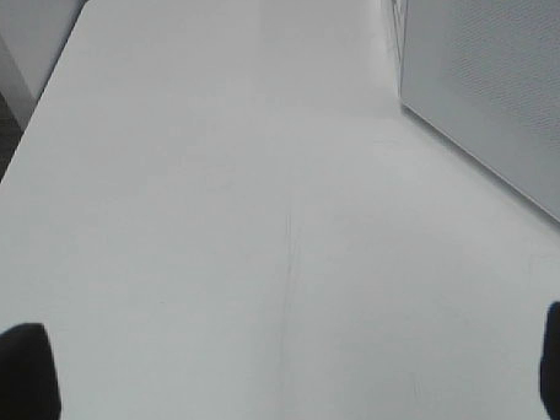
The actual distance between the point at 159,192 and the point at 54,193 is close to 9.1 cm.
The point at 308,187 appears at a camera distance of 49.9 cm.
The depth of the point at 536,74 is 38.8 cm.
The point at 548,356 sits 11.7 cm from the camera.
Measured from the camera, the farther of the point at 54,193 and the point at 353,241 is the point at 54,193.
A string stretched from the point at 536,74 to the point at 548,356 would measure 31.5 cm.
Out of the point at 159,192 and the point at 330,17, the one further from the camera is the point at 330,17.
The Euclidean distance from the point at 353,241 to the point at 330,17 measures 30.9 cm.
